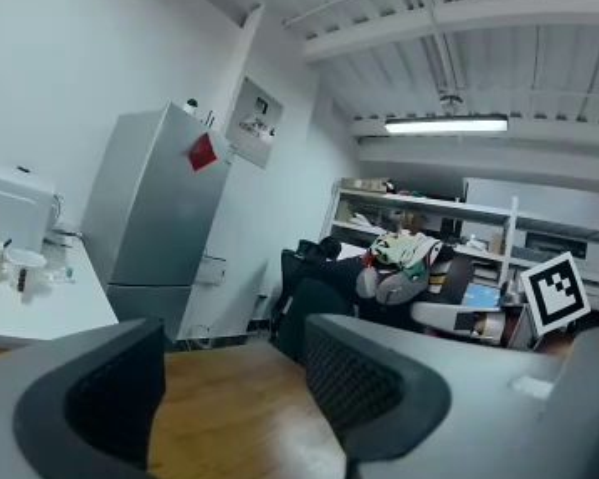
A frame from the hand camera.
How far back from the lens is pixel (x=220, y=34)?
150.3cm
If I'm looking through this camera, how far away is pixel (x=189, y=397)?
46.7cm
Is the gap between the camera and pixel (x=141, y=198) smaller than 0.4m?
nope
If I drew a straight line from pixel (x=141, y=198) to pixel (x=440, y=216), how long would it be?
342.7cm
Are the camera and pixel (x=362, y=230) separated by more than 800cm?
nope
